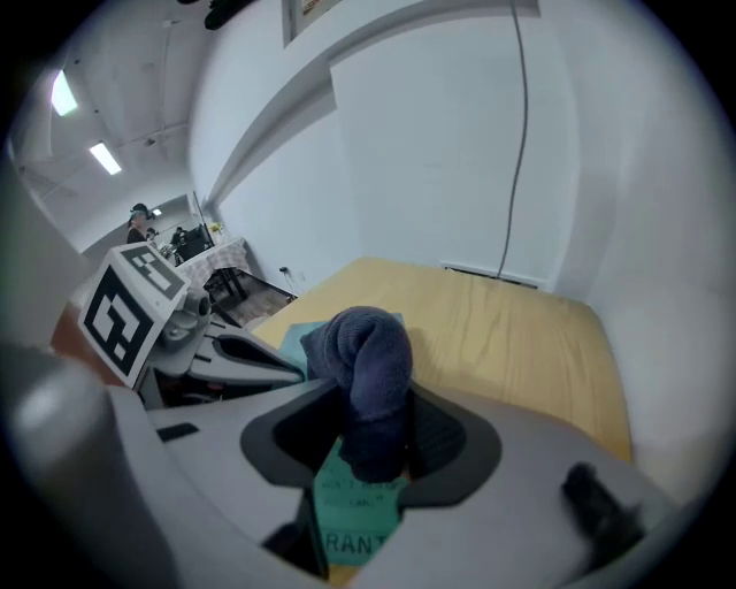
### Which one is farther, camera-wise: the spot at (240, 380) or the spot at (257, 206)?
the spot at (257, 206)

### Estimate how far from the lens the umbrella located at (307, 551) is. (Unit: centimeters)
no umbrella visible

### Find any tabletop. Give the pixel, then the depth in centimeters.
(519, 335), 21.5 centimetres

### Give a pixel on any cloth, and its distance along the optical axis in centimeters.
(369, 352), 9.0 centimetres

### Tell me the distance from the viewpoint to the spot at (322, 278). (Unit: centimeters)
123.3 centimetres

